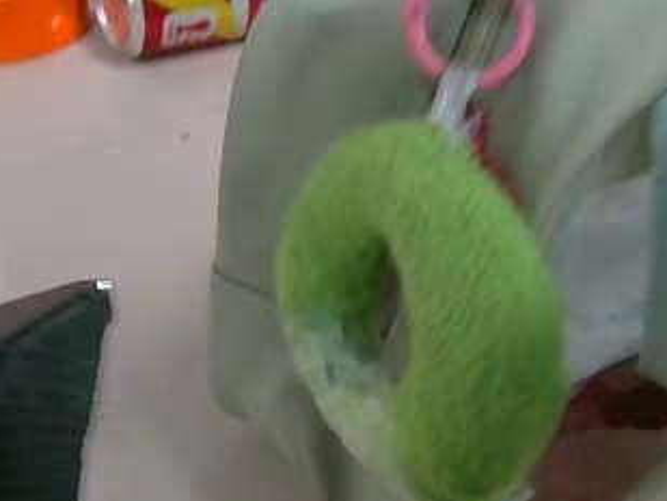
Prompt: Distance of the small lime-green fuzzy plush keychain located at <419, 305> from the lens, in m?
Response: 0.12 metres

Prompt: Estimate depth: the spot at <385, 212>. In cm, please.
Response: 12 centimetres

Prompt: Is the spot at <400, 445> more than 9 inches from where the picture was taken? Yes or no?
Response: no

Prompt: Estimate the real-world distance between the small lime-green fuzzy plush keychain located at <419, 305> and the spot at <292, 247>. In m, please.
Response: 0.03 metres

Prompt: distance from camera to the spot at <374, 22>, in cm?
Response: 16 centimetres

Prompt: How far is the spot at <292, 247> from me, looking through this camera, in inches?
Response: 5 inches

